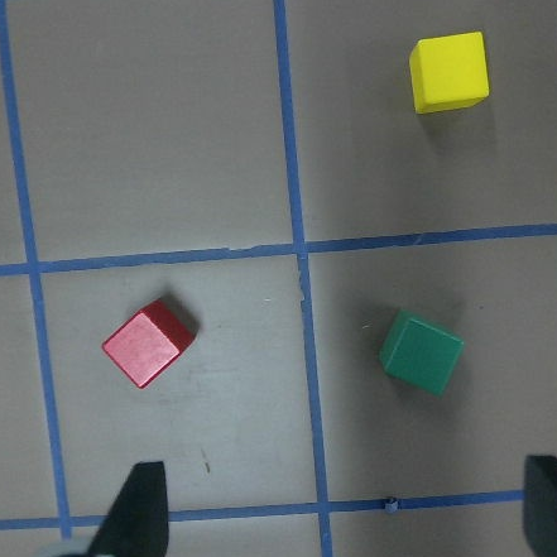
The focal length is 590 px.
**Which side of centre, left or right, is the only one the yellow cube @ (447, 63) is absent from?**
left

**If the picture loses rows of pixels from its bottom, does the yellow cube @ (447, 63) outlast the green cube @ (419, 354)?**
yes

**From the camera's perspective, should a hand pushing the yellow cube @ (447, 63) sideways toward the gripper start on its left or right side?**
right

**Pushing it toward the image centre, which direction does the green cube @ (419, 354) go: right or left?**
left

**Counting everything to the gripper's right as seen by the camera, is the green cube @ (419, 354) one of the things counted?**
yes

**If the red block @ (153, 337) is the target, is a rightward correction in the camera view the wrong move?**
yes

